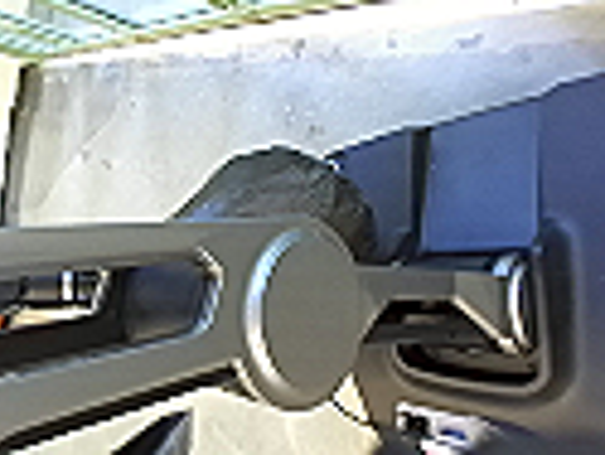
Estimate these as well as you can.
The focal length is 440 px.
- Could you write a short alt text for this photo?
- A blurry close-up of a grey mechanical arm with a round joint, in front of a dark wrinkled object and a pale surface.
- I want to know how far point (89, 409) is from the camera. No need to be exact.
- 213 mm
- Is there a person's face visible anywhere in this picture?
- No, there isn't one.
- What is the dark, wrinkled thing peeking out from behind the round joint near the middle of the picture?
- It looks like a crumpled black plastic bag.
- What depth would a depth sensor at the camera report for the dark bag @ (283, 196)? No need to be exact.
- 561 mm
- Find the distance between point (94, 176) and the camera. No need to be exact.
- 2441 mm
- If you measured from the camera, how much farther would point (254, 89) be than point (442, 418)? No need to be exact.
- 864 mm
